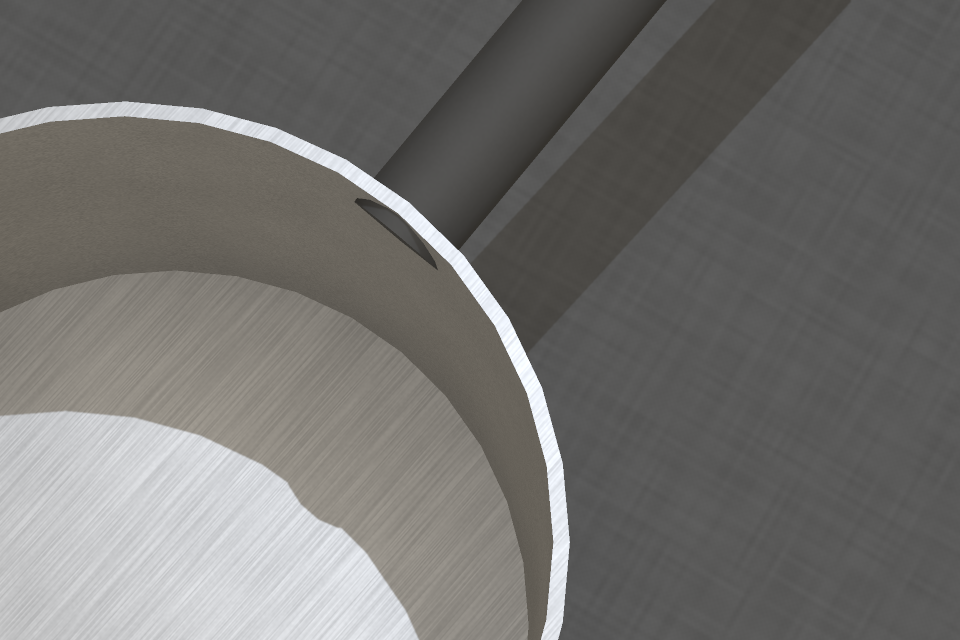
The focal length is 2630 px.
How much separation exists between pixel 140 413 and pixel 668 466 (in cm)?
11.7

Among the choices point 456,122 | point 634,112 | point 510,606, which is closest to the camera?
point 456,122

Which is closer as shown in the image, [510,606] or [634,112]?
[510,606]

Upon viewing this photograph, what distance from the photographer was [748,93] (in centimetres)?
60.5

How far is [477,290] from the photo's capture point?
0.493m

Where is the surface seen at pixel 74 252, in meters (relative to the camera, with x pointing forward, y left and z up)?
(0.569, 0.088, 0.015)

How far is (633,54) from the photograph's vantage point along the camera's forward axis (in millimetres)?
608

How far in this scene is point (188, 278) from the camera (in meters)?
0.588

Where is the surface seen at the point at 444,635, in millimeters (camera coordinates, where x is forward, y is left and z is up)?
(566, 8, -68)

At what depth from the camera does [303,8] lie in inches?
24.05

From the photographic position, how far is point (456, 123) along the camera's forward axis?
49.9 centimetres

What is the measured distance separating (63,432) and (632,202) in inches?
5.43

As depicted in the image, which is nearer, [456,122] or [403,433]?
[456,122]

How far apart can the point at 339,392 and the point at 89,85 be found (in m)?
0.095

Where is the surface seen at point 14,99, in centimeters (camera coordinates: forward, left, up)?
(60.4, 10.7, 5.1)

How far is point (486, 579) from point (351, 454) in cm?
4.1

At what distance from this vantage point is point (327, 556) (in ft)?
1.873

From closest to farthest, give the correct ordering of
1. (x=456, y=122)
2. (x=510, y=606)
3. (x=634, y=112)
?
(x=456, y=122) → (x=510, y=606) → (x=634, y=112)

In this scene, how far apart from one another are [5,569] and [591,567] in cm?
12.7

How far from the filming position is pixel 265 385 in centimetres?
58.1

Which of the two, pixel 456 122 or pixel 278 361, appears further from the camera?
pixel 278 361

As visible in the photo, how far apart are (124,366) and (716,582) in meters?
0.139

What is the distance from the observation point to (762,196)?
59.9 centimetres
